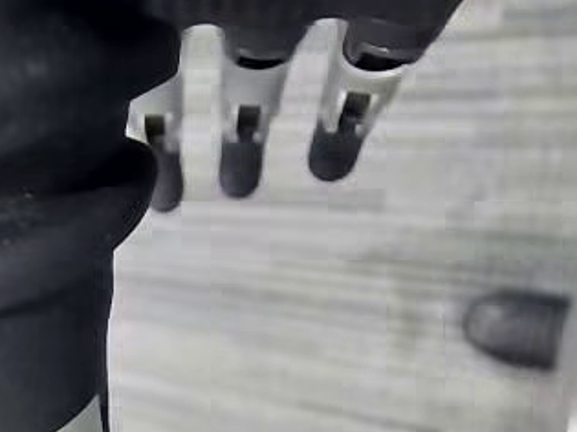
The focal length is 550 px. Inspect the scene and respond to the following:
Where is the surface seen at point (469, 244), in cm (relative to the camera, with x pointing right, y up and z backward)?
(18.4, -3.1, -60.6)

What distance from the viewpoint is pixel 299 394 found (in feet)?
2.079

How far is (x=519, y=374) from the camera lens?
1.911 feet

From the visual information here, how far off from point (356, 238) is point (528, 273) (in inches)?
6.66

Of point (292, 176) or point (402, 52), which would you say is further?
point (292, 176)

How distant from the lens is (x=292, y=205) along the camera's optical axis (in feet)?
2.164

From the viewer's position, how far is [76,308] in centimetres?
6.3

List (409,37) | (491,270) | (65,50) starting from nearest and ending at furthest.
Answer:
(65,50)
(409,37)
(491,270)

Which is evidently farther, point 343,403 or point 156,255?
point 156,255

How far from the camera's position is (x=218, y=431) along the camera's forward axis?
653 millimetres

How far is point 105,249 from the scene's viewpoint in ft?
0.206

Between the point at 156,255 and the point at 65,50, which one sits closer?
the point at 65,50

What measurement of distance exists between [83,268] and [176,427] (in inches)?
26.41

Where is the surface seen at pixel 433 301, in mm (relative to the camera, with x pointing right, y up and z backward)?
(150, -91, -609)

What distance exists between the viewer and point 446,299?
606mm

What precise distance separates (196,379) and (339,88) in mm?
582

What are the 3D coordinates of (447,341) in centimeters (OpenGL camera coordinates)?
(16.3, -13.1, -60.1)

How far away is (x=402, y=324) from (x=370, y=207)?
5.18 inches

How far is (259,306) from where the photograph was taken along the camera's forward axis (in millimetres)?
657

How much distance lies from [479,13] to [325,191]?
0.776ft

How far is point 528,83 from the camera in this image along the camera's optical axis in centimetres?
60.8

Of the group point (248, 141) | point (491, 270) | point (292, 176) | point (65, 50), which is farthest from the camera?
point (292, 176)

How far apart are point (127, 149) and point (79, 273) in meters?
0.016
